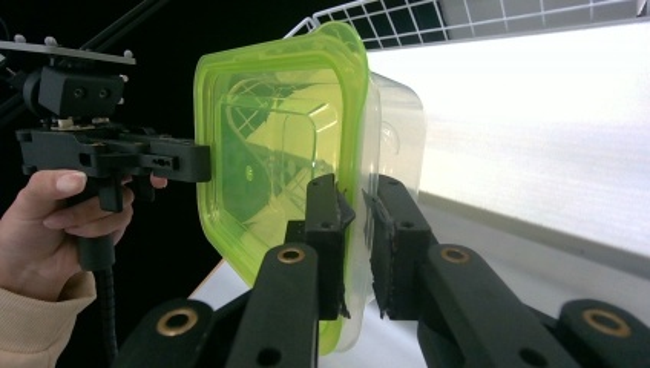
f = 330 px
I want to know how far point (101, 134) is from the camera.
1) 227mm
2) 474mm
1) 227mm
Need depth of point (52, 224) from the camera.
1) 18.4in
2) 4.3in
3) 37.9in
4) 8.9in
4) 8.9in
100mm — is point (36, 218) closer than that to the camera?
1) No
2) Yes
1) No
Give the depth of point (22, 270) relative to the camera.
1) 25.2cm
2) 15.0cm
1) 25.2cm
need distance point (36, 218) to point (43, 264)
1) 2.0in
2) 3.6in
1) 2.0in
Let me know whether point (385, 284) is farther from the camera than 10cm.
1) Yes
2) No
2) No
